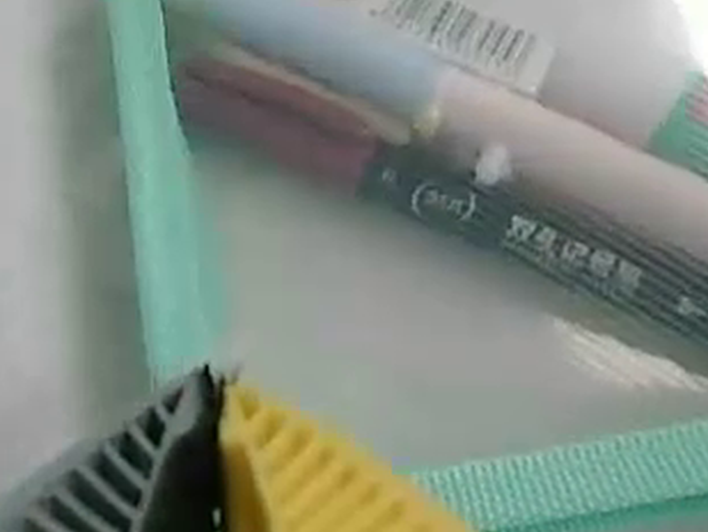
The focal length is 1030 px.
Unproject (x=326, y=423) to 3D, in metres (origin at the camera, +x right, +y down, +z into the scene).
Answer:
(-0.005, 0.027, 0.182)

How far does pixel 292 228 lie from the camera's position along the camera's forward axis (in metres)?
0.196

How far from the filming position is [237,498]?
0.394ft

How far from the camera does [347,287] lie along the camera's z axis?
0.192 metres

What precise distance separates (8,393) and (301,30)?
87mm

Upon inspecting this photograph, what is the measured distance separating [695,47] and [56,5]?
0.134m

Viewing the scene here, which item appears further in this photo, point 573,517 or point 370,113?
point 370,113

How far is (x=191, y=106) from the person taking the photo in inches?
7.99

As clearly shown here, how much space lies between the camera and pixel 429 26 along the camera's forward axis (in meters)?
0.203

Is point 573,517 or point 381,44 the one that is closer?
point 573,517

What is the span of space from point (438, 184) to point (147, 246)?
0.181 ft

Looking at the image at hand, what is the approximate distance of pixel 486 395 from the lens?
0.607ft

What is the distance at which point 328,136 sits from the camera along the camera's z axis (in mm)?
197

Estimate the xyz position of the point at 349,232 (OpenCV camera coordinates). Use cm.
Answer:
(-0.1, -0.6, 19.6)

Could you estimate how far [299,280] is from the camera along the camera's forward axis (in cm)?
19.2

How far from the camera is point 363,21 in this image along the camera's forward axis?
7.90 inches

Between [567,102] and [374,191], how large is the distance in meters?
0.041

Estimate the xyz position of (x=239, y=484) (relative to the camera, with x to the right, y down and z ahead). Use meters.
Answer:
(-0.013, 0.025, 0.119)

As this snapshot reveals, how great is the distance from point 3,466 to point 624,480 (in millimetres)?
102
